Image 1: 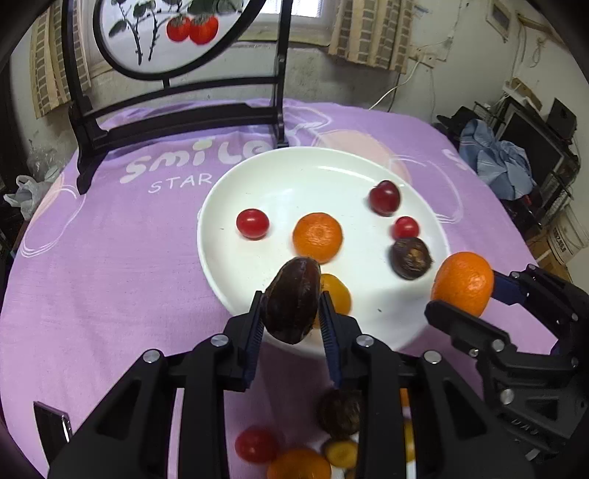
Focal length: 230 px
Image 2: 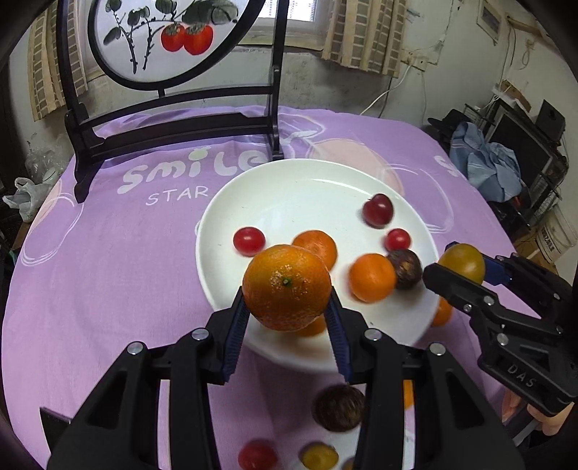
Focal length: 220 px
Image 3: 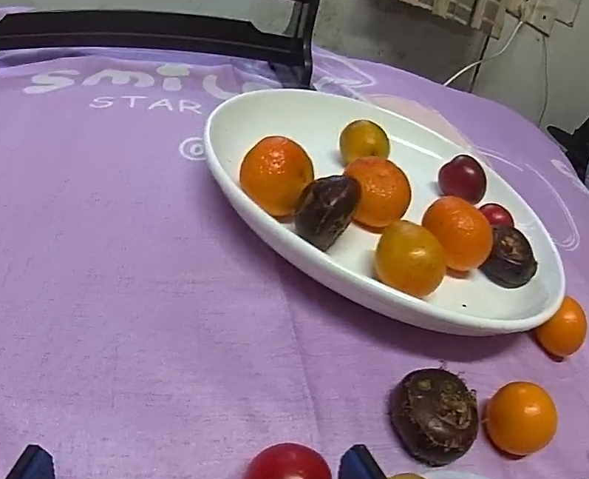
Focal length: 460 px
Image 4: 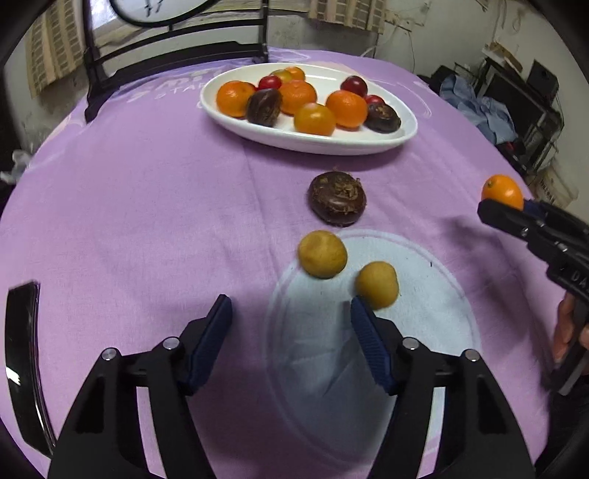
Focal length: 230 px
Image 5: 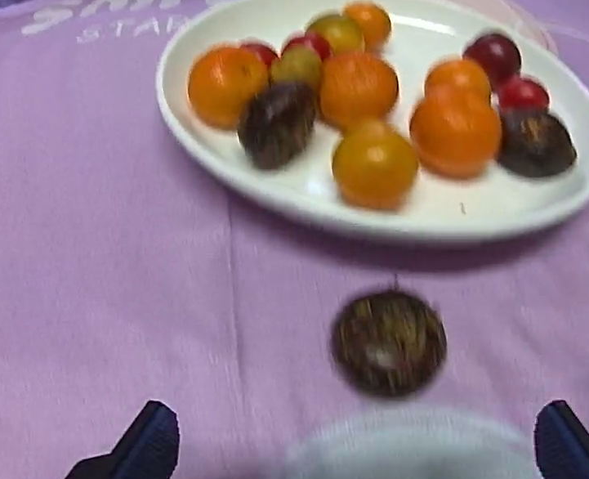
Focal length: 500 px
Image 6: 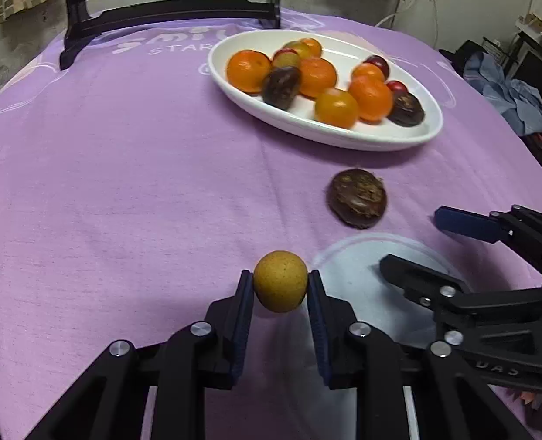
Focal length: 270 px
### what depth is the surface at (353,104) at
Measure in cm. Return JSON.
{"result_cm": 19}

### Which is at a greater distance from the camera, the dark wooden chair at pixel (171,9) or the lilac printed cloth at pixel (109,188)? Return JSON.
{"result": "dark wooden chair"}

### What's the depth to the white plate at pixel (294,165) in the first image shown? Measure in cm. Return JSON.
{"result_cm": 27}

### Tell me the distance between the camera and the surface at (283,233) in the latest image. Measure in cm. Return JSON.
{"result_cm": 16}

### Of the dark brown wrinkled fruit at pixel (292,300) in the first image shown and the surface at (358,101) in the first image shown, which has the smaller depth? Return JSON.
{"result": "dark brown wrinkled fruit at pixel (292,300) in the first image shown"}

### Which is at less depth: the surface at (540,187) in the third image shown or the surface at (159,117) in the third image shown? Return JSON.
{"result": "surface at (159,117) in the third image shown"}

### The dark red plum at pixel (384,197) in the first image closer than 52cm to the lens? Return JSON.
{"result": true}

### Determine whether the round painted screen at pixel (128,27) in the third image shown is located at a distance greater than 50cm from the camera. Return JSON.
{"result": false}

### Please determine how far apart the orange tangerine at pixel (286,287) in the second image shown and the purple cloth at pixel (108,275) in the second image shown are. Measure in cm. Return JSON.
{"result_cm": 22}

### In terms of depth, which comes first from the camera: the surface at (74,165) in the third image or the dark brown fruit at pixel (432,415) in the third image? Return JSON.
{"result": "dark brown fruit at pixel (432,415) in the third image"}

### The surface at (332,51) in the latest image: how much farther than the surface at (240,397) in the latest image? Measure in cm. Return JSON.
{"result_cm": 21}

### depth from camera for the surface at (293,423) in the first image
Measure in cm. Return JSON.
{"result_cm": 13}

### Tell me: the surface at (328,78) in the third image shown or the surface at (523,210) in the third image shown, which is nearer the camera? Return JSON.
{"result": "surface at (523,210) in the third image shown"}

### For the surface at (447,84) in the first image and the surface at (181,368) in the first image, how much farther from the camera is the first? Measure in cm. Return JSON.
{"result_cm": 70}

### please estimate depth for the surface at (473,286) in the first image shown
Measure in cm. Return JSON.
{"result_cm": 9}

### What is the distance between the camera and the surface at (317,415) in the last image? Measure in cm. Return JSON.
{"result_cm": 11}

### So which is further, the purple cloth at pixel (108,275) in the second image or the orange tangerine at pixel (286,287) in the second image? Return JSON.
{"result": "purple cloth"}

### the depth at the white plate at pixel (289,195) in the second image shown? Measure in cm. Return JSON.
{"result_cm": 27}

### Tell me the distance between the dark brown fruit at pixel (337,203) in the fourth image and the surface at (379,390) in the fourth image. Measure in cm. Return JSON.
{"result_cm": 12}

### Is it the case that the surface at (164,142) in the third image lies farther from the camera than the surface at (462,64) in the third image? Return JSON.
{"result": false}

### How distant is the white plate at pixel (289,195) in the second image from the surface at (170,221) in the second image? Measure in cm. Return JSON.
{"result_cm": 15}

